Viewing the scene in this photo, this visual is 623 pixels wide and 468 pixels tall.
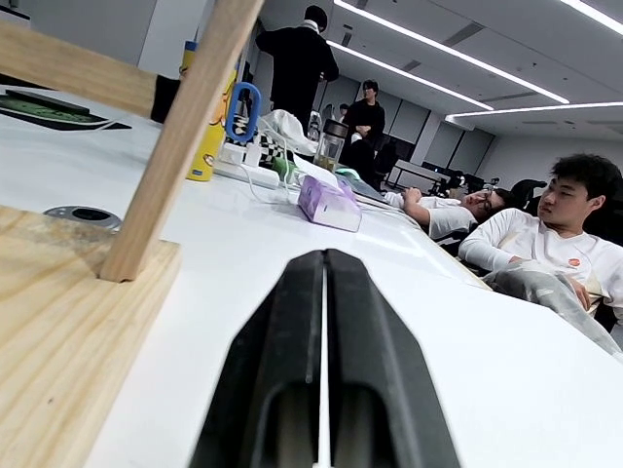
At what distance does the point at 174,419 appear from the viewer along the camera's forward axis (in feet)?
0.441

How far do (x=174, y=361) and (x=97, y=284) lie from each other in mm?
61

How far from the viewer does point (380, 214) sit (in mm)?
809

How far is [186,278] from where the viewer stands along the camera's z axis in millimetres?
239

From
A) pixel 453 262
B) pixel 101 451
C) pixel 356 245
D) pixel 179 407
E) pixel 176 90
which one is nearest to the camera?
pixel 101 451

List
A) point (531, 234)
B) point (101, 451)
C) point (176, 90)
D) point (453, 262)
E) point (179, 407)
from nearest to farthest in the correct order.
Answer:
point (101, 451) < point (179, 407) < point (176, 90) < point (453, 262) < point (531, 234)

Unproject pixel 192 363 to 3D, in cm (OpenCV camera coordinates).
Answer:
(-7.0, 6.5, 16.6)

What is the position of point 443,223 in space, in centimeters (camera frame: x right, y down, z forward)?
(61.6, -11.3, 144.7)

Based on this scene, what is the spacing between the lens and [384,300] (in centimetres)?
7.6

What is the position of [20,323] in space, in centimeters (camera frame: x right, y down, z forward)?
(-12.8, 3.3, 12.7)

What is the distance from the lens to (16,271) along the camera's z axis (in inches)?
6.01

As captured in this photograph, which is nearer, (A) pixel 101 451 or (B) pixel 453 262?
(A) pixel 101 451

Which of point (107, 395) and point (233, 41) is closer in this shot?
point (107, 395)

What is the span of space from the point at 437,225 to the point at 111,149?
1337mm

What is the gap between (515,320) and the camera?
38.8 cm

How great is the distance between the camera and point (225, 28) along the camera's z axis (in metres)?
0.155

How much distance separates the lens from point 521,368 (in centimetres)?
27.8

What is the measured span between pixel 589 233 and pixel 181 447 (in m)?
1.390

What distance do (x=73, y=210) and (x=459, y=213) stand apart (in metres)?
1.496

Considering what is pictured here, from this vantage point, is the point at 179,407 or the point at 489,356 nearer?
the point at 179,407

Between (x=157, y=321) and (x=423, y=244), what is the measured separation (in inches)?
22.61

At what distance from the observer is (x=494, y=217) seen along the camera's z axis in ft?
3.885

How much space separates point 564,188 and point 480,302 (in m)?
0.917
